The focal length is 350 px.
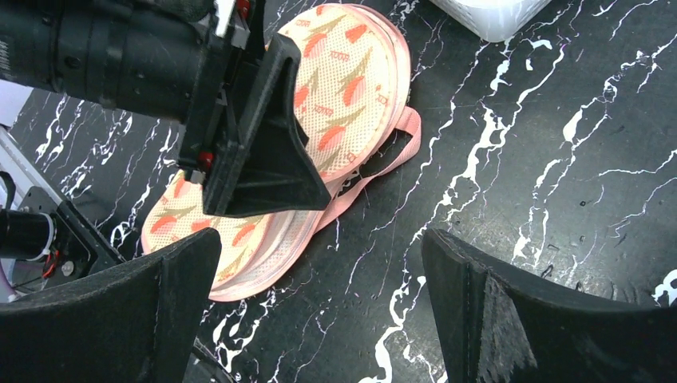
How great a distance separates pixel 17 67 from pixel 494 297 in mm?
206

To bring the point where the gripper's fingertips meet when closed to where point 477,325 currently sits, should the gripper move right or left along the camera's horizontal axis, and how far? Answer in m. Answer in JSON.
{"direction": "right", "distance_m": 0.047}

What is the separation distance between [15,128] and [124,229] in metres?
0.36

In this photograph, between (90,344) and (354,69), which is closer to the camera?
(90,344)

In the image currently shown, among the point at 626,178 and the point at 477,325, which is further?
the point at 626,178

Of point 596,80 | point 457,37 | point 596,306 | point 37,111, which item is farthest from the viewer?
point 37,111

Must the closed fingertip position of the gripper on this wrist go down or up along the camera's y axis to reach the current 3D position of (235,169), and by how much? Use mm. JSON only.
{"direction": "up", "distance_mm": 30}

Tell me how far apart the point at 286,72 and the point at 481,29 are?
201mm

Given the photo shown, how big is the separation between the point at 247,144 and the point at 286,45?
0.162 ft

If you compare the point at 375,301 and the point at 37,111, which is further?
the point at 37,111

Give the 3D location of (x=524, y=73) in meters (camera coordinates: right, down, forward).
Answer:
(0.155, -0.101, 0.286)

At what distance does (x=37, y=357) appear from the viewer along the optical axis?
0.06m

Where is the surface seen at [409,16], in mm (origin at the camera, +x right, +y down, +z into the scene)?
(70, -177, 340)

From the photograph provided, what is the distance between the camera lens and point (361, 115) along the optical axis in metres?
0.30

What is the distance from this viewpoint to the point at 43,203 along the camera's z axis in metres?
0.50

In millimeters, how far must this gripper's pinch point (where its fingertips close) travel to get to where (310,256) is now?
179

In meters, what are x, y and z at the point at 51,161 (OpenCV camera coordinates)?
(-0.440, -0.051, 0.524)

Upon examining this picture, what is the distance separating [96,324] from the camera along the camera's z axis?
0.07m

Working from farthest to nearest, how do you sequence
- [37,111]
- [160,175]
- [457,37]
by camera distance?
[37,111] → [160,175] → [457,37]

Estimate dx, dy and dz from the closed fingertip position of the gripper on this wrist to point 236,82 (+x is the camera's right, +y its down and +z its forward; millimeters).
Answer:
(-48, -79, 42)

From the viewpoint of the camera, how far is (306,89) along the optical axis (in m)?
0.33

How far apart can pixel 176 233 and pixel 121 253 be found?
0.13 meters

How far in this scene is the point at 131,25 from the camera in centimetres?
15.8

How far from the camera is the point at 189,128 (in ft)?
0.58

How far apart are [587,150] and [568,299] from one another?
0.776 feet

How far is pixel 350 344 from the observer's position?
0.29 metres

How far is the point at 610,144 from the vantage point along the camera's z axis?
252mm
